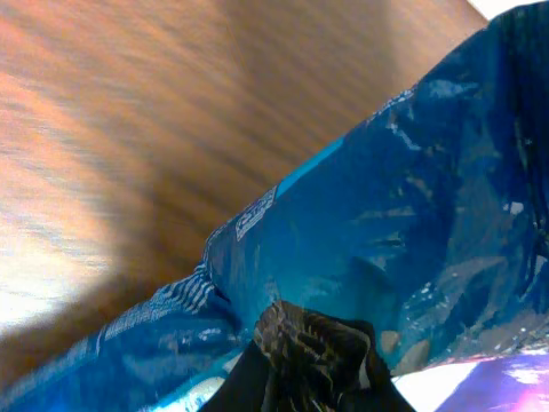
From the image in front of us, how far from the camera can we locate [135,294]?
0.13m

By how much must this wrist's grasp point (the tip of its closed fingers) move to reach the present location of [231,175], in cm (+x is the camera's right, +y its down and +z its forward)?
(-2.1, -4.5, 3.9)

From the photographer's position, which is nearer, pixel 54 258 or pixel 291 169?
pixel 54 258

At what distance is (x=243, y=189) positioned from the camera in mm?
136

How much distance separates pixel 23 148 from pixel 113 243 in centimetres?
3.7

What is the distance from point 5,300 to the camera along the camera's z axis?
11.6 cm

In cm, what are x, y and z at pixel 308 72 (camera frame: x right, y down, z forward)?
(1.3, -5.0, 13.9)

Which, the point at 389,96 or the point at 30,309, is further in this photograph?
the point at 389,96

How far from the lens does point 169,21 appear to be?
12.2 centimetres

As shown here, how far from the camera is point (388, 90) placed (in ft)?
0.50

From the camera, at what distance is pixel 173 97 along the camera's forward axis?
0.410 feet

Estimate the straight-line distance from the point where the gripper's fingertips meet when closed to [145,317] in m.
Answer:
0.06

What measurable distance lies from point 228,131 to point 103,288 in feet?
0.22

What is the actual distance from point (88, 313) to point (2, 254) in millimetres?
30

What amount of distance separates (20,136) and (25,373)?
0.07 metres

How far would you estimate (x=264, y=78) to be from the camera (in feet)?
0.44

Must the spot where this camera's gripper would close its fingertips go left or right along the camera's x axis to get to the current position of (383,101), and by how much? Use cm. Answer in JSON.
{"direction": "right", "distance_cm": 3.9}

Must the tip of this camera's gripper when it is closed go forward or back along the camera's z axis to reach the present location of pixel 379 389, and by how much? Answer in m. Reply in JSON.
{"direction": "back", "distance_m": 0.035}

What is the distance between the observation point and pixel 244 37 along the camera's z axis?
130 millimetres

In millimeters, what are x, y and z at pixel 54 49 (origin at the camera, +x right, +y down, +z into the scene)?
(-64, -46, 112)

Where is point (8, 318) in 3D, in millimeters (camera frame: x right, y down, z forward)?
(-79, 34, 116)

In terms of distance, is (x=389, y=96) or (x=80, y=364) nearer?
(x=80, y=364)

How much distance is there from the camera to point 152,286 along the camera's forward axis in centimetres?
12.9

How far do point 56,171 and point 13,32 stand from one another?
0.129 ft
